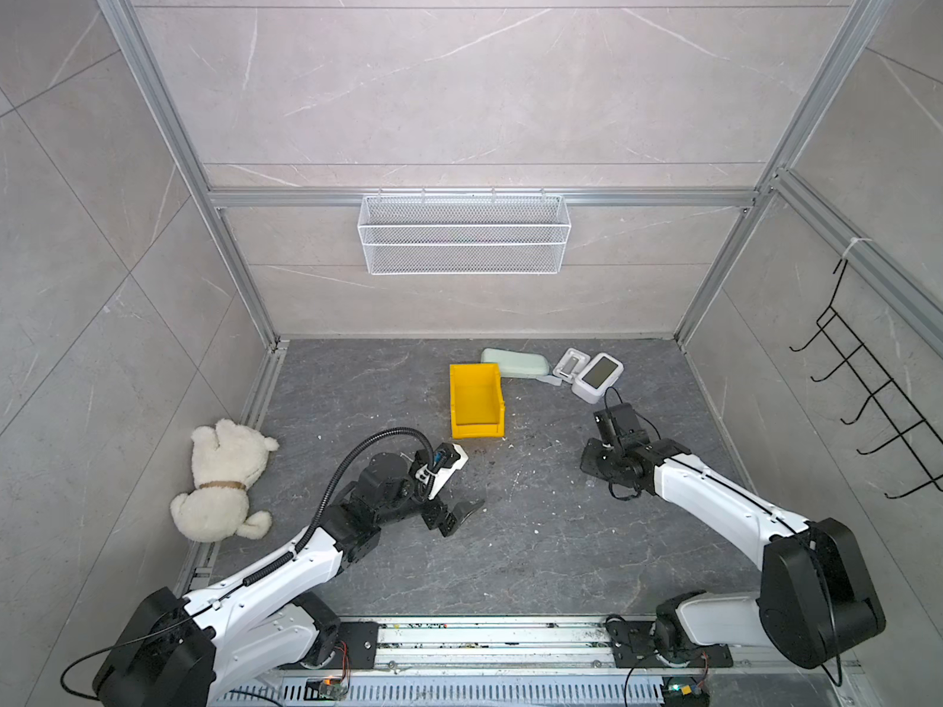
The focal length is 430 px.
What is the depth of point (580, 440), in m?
1.021
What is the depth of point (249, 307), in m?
1.148
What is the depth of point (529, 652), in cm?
74.8
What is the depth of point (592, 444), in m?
0.817
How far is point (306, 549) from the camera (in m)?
0.548
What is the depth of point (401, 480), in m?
0.630
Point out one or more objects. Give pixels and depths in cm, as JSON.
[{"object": "white teddy bear", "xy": [228, 456], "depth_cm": 88.6}, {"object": "white wire mesh basket", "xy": [397, 243], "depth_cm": 102.3}, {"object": "yellow plastic bin", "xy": [476, 396], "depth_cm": 113.7}, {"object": "small white open box", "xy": [568, 368], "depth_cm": 114.4}]
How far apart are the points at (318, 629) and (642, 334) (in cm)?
110.5
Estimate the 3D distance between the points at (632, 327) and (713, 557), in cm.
64.7
